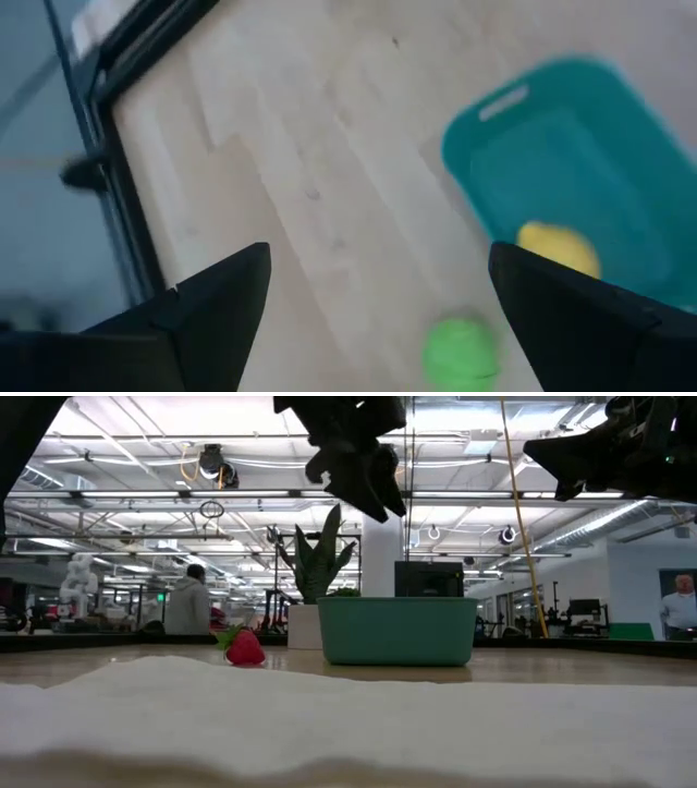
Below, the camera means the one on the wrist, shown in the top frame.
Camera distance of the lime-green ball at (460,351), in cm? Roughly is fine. The lime-green ball at (460,351) lies at roughly 22cm from the camera.
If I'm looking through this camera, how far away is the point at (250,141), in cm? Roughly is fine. The distance from the camera to the point at (250,141) is 35cm.
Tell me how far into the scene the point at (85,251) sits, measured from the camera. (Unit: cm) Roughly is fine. Relative to the camera, the point at (85,251) sits at a depth of 177cm.
